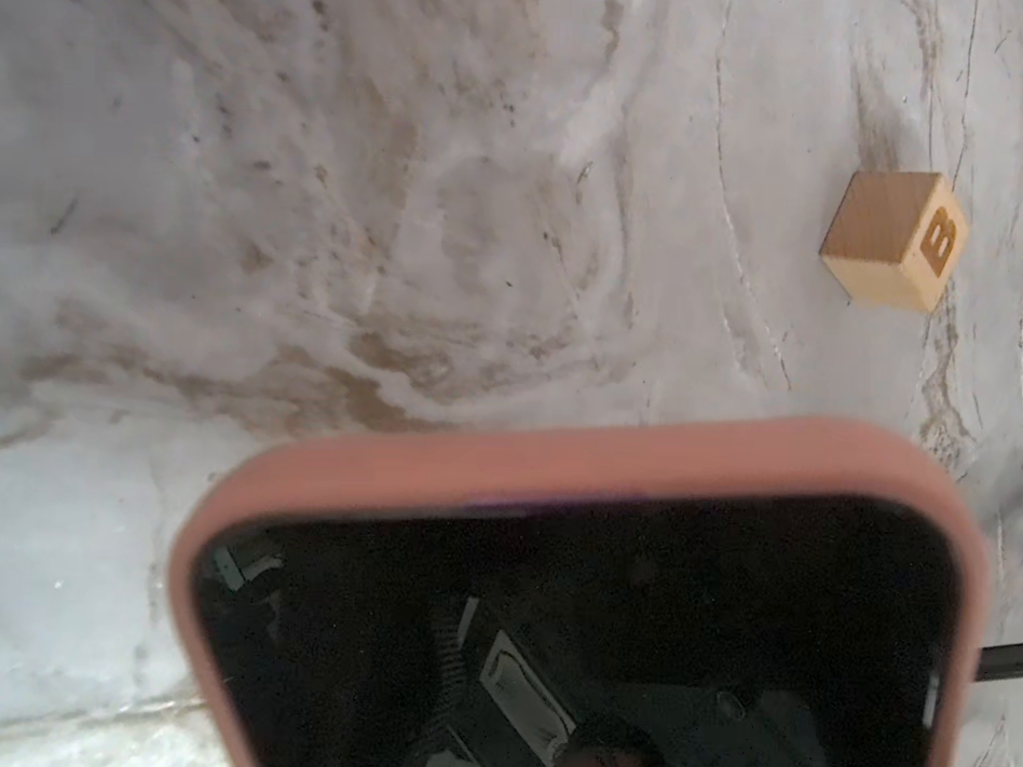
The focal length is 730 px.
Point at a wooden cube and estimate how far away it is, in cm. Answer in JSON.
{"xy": [891, 235], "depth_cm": 22.0}
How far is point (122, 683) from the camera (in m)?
0.135
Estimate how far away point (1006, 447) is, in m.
0.380
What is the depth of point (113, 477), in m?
0.126
